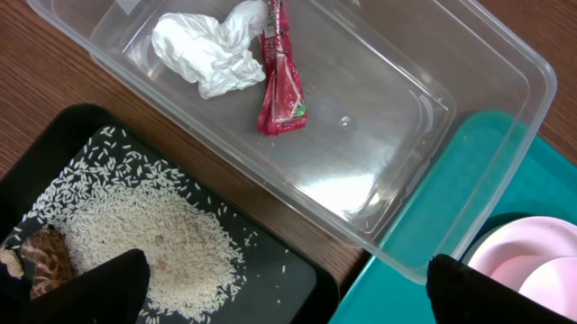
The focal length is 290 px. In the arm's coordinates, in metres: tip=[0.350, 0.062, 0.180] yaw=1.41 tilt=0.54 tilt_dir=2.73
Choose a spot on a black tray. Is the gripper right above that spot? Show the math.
Black tray: at (273, 286)
Going straight down, the gripper lands at: (258, 211)
Error right in the image ≈ 0.014 m
Error up in the image ≈ -0.070 m
Image right, in the arm's axes = (cos(yaw), sin(yaw)) = (cos(1.41), sin(1.41)) = (0.160, 0.987)
Image up, in the arm's axes = (-sin(yaw), cos(yaw)) = (-0.987, 0.160)
Move = error right × image right + error up × image up = 0.014 × (0.160, 0.987) + (-0.070) × (-0.987, 0.160) = (0.071, 0.003) m
Goal = tip + move = (0.350, 0.062) + (0.071, 0.003) = (0.421, 0.065) m
Length of the move = √(0.071² + 0.003²) = 0.071 m
Lined up (within 0.02 m)? 0.071 ≥ 0.02, so no
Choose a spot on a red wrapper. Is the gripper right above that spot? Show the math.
Red wrapper: at (283, 113)
Going straight down, the gripper lands at: (258, 211)
Error right in the image ≈ 0.018 m
Error up in the image ≈ 0.088 m
Image right, in the arm's axes = (cos(yaw), sin(yaw)) = (cos(1.41), sin(1.41)) = (0.160, 0.987)
Image up, in the arm's axes = (-sin(yaw), cos(yaw)) = (-0.987, 0.160)
Move = error right × image right + error up × image up = 0.018 × (0.160, 0.987) + 0.088 × (-0.987, 0.160) = (-0.084, 0.032) m
Goal = tip + move = (0.350, 0.062) + (-0.084, 0.032) = (0.266, 0.094) m
Length of the move = √((-0.084)² + 0.032²) = 0.090 m
Lined up (within 0.02 m)? 0.090 ≥ 0.02, so no
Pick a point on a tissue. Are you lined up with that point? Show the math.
Tissue: at (201, 46)
Going straight down, the gripper lands at: (258, 211)
Error right in the image ≈ -0.048 m
Error up in the image ≈ 0.130 m
Image right, in the arm's axes = (cos(yaw), sin(yaw)) = (cos(1.41), sin(1.41)) = (0.160, 0.987)
Image up, in the arm's axes = (-sin(yaw), cos(yaw)) = (-0.987, 0.160)
Move = error right × image right + error up × image up = -0.048 × (0.160, 0.987) + 0.130 × (-0.987, 0.160) = (-0.136, -0.027) m
Goal = tip + move = (0.350, 0.062) + (-0.136, -0.027) = (0.214, 0.035) m
Length of the move = √((-0.136)² + (-0.027)²) = 0.139 m
Lined up (within 0.02 m)? 0.139 ≥ 0.02, so no
